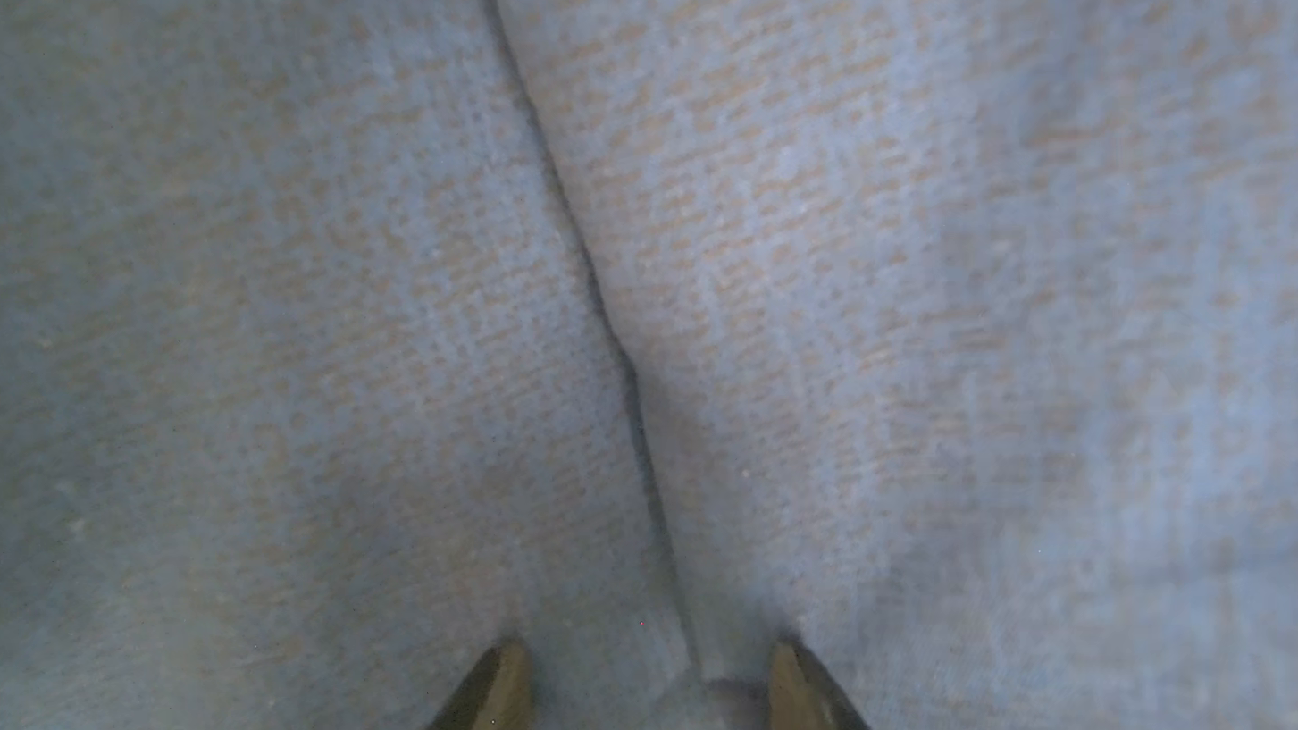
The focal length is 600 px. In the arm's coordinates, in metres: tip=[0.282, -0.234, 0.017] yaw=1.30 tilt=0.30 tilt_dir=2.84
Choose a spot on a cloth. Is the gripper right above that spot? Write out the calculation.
Cloth: at (1007, 73)
Where the gripper would land: (663, 645)
Offset right in the image ~ 0.040 m
Offset up in the image ~ 0.080 m
Image right, in the arm's axes = (cos(yaw), sin(yaw)) = (cos(1.30), sin(1.30)) = (0.267, 0.964)
Image up, in the arm's axes = (-sin(yaw), cos(yaw)) = (-0.964, 0.267)
Move = offset right * image right + offset up * image up = 0.040 * (0.267, 0.964) + 0.080 * (-0.964, 0.267) = (-0.066, 0.060) m
Target = tip + move = (0.282, -0.234) + (-0.066, 0.060) = (0.216, -0.174) m
Length of the move = sqrt((-0.066)**2 + 0.060**2) = 0.089 m
Lined up (within 0.02 m)? 0.089 >= 0.02, so no
